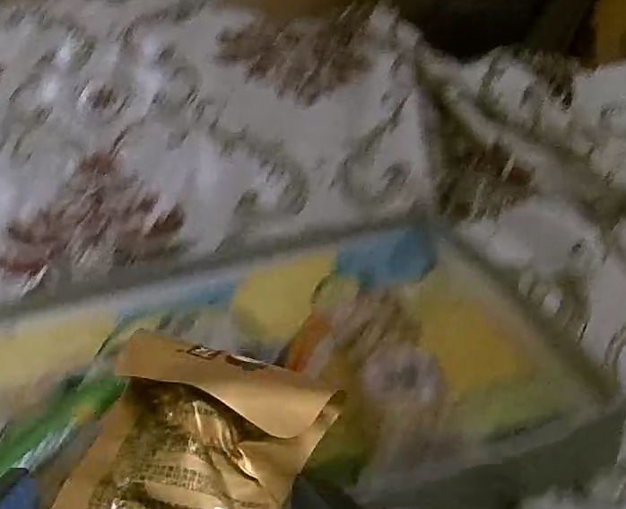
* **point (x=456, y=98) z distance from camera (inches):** 25.4
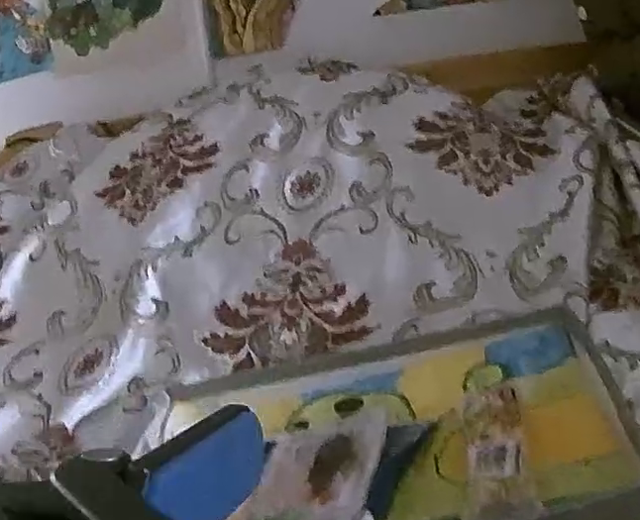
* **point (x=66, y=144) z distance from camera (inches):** 46.7
